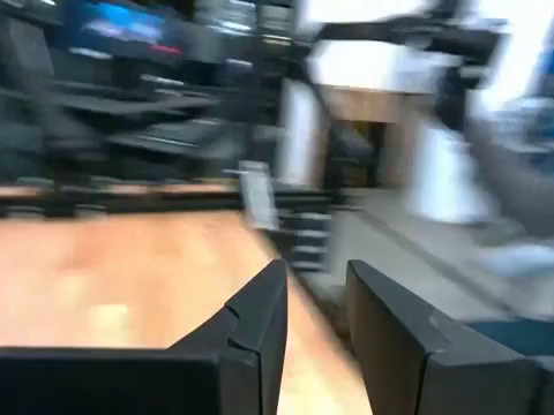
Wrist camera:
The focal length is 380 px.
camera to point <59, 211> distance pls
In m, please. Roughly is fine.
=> 0.77 m
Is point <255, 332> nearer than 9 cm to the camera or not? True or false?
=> True
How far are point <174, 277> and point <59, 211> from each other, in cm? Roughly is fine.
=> 34 cm
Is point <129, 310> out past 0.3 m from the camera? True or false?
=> True
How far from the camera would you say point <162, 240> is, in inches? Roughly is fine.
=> 29 in
